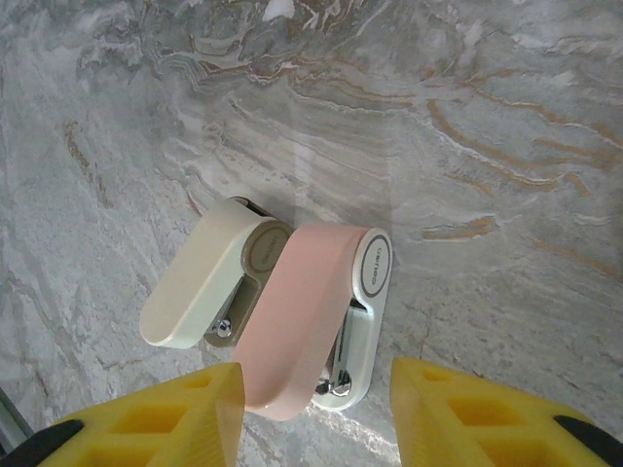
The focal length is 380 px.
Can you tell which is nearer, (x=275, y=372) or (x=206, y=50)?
(x=275, y=372)

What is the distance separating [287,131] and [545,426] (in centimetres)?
14.8

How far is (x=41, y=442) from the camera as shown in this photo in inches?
2.31

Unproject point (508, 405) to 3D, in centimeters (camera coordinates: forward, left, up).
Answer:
(6.8, -3.5, -3.1)

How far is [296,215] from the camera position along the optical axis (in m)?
0.165

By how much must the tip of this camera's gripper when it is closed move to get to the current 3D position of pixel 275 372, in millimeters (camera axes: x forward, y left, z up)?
(12, 11, -3)

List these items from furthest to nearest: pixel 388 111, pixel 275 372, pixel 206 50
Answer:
pixel 206 50
pixel 388 111
pixel 275 372

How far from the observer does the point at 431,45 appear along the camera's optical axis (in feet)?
0.470

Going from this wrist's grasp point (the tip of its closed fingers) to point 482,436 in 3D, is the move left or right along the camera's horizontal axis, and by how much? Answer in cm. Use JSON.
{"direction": "right", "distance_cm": 2.5}

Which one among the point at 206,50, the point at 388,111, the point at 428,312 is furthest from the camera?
the point at 206,50

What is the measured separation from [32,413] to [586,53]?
366 mm

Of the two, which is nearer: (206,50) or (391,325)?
(391,325)

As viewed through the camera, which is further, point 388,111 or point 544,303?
point 388,111

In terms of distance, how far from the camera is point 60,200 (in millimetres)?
295

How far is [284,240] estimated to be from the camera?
0.515 feet

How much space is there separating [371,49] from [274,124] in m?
0.055

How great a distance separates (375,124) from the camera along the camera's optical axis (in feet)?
0.496

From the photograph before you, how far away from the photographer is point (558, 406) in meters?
0.066

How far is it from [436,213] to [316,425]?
0.299 ft

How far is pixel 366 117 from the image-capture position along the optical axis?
0.154 meters

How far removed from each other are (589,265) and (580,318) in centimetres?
1.5

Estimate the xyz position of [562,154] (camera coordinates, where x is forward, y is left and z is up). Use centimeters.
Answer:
(11.4, -7.5, 2.4)

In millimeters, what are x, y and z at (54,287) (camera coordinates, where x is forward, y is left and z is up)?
(278, 191, -40)

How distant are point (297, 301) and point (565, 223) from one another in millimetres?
82

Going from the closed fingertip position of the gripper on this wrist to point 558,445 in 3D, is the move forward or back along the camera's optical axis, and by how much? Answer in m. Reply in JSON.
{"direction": "back", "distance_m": 0.038}

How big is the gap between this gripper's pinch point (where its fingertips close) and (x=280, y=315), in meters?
0.026

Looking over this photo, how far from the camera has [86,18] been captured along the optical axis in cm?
32.6
